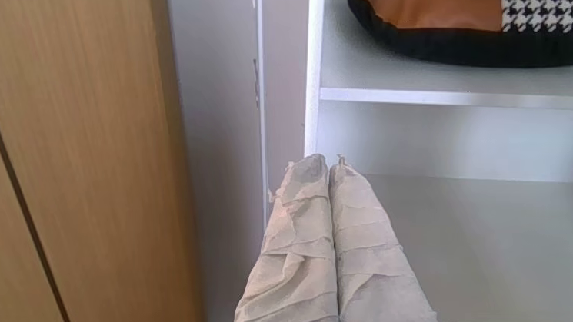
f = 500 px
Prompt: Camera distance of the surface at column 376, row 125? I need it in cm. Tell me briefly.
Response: Measured from the camera, the surface at column 376, row 125 is 114.7cm away.

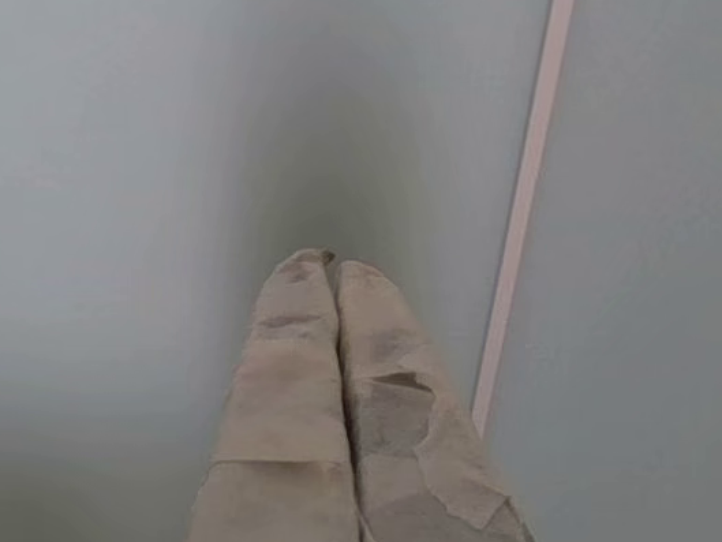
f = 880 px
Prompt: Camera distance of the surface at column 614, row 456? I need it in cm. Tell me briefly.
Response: Measured from the camera, the surface at column 614, row 456 is 66.2cm away.

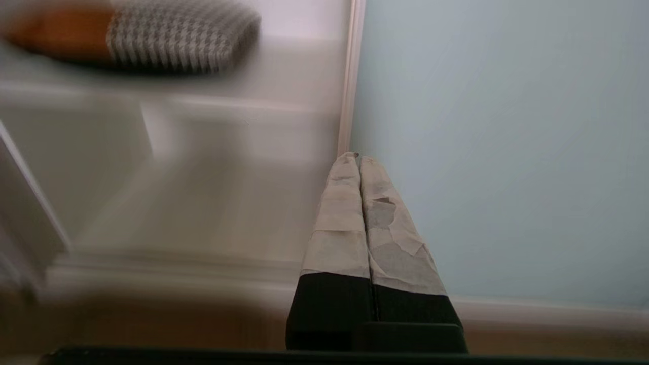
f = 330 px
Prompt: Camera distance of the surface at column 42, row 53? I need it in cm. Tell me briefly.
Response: Measured from the camera, the surface at column 42, row 53 is 62.1cm away.

